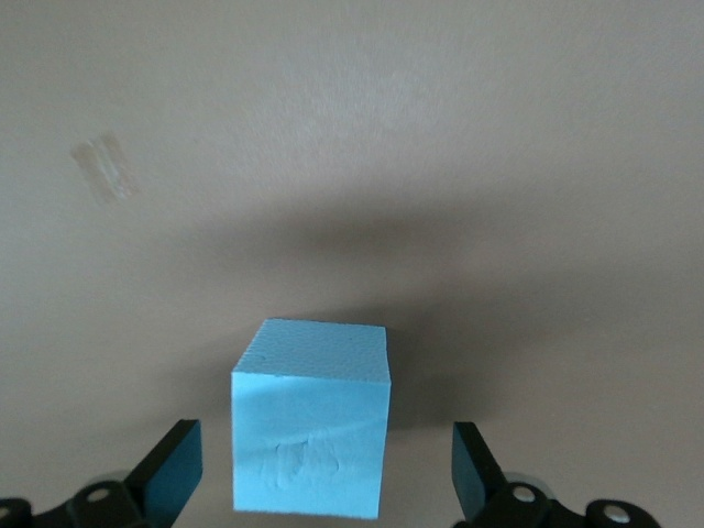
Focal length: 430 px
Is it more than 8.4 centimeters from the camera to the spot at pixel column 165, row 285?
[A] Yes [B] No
[A]
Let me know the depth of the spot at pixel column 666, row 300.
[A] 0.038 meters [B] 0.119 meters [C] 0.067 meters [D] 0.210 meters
[D]
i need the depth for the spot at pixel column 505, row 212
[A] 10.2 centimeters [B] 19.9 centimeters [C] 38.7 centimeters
[B]
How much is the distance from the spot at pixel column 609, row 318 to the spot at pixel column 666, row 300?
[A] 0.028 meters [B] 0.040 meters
[A]
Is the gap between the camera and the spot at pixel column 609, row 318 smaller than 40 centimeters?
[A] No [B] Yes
[B]
